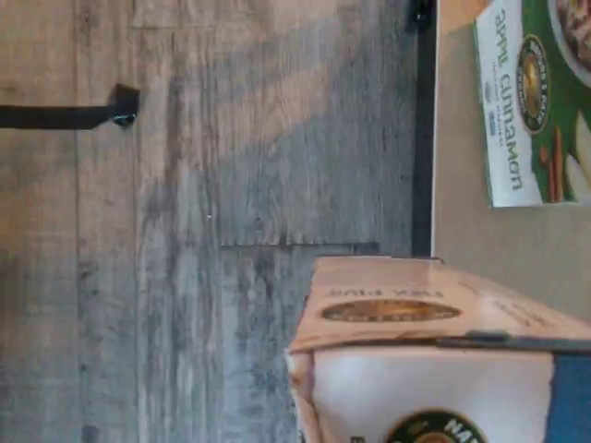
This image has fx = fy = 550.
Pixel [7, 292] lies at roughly 18 inches from the camera.
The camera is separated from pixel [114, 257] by 18 inches.
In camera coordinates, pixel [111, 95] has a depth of 18 inches.
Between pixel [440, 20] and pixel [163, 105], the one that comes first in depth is pixel [440, 20].
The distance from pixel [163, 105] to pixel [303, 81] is 5 inches.
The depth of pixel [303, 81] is 18 inches.
